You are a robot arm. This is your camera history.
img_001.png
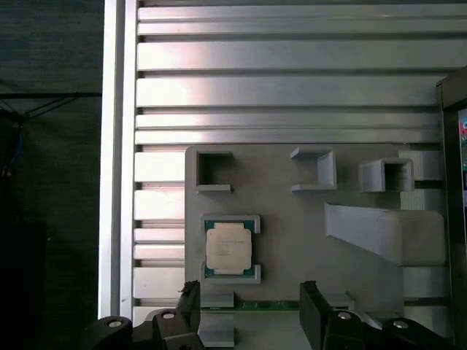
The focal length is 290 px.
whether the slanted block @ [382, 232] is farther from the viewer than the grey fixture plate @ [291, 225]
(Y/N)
N.
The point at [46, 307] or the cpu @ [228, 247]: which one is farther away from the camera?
The point at [46, 307].
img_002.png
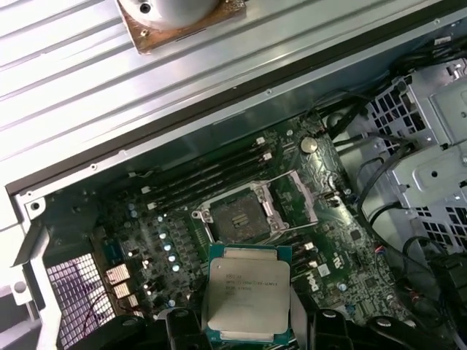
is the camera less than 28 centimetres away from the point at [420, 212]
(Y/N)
N.
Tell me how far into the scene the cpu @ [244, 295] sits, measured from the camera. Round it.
15 centimetres.
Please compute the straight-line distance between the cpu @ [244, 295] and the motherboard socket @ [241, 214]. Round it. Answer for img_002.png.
20 centimetres.
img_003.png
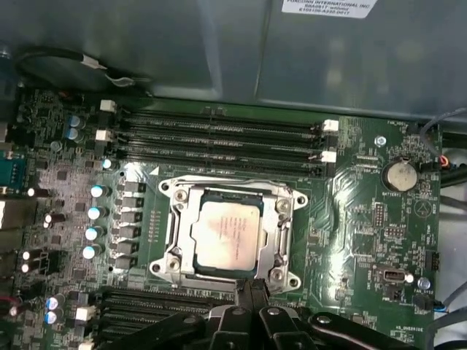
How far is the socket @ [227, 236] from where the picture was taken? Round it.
19 centimetres.
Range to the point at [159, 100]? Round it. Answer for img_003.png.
21 centimetres.
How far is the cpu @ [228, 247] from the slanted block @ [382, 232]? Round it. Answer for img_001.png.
15 centimetres.
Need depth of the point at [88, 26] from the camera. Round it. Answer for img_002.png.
40 centimetres.
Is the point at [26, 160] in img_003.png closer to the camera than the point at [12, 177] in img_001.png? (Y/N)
Y.
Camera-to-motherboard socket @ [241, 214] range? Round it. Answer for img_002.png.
35 centimetres.
